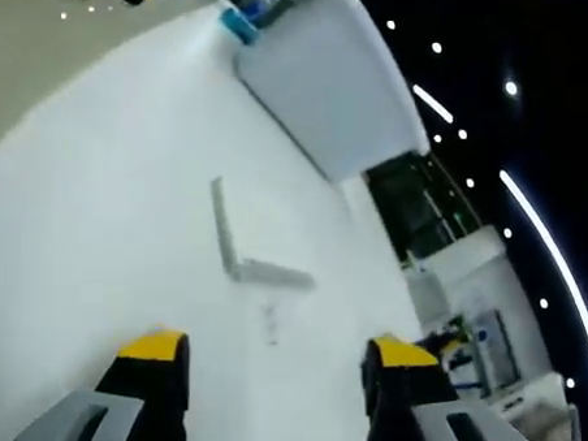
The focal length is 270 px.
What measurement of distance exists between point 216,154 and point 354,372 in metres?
0.28

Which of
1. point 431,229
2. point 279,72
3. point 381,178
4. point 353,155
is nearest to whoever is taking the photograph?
point 279,72

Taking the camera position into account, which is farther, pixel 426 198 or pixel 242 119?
pixel 426 198

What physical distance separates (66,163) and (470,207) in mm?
5785

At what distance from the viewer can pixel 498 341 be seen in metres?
3.47

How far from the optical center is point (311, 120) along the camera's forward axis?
488 mm

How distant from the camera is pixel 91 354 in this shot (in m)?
0.08

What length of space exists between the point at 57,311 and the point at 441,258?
5440 mm

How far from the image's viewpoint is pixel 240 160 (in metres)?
0.28

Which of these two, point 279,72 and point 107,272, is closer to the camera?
point 107,272

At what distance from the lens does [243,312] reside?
0.585 ft

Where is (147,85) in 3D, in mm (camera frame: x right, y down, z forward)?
(-127, -118, 195)

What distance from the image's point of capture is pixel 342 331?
302mm

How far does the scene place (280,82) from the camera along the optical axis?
427 millimetres

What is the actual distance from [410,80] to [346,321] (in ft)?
18.53

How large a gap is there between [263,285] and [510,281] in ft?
18.40

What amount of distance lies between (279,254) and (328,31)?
35.0cm

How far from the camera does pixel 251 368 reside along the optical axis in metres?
0.16

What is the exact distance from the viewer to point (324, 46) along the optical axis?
375mm

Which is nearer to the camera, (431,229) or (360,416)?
(360,416)

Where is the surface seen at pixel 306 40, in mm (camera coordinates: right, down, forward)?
(23, -283, 370)

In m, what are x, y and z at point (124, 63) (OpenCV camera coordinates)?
(-0.145, -0.135, 0.176)

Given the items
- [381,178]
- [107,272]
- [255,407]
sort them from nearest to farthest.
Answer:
[107,272] < [255,407] < [381,178]
